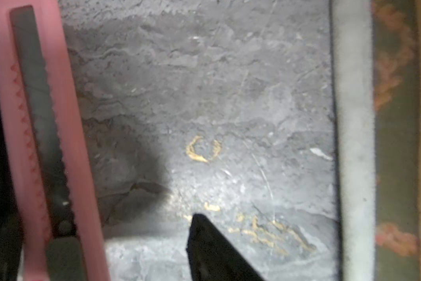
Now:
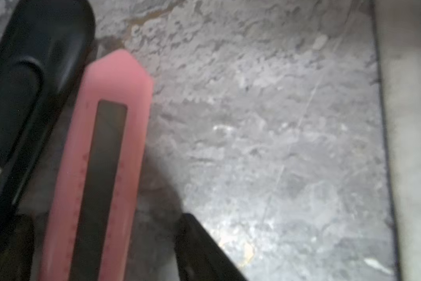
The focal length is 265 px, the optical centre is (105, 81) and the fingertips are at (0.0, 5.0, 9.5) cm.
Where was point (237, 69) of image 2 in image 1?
out of view
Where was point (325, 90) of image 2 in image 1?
[284, 3]
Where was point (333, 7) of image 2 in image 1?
out of view
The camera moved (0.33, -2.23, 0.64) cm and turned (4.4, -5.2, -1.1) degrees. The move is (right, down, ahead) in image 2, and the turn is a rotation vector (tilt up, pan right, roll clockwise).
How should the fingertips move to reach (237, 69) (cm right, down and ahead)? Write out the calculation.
Match in image 1: out of view, so can't triangulate
Depth by eye ≈ 9.1 cm
Right of the camera = (x - centre x) · depth / focal length = (237 - 105) · 9.1 / 265 = 4.5 cm
Down from the camera = (y - centre y) · depth / focal length = (69 - 81) · 9.1 / 265 = -0.4 cm
From the fingertips = (right, down, depth) - fingertips = (4.5, -0.4, 9.1) - (0.0, 5.0, 9.5) = (4.5, -5.4, -0.4) cm
Would closing now pinch that exact spot? no
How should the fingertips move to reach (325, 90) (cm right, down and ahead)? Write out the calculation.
Match in image 1: (284, 3)
Lens distortion: small
With the camera's turn undone = (284, 3) rotated by (-4.4, 5.2, 1.1) degrees = (319, 24)
Parallax in y = 24 - 90 = -66 px
Pixels from centre = 24 - 81 = -57 px
Depth = (focal length · move down - pixels from centre · move ahead) / parallax = (265 · (-2.23) - (-57) · 0.64) / (-66) = (-590.95 - (-36.48)) / (-66) = -554.47 / (-66) = 8.4 cm
Right of the camera = (x - centre x) · depth / focal length = (325 - 105) · 8.4 / 265 = 7.0 cm
Down from the camera = (y - centre y) · depth / focal length = (90 - 81) · 8.4 / 265 = 0.3 cm
From the fingertips = (right, down, depth) - fingertips = (7.0, 0.3, 8.4) - (0.0, 5.0, 9.5) = (7.0, -4.7, -1.1) cm
Would closing now pinch that exact spot? no
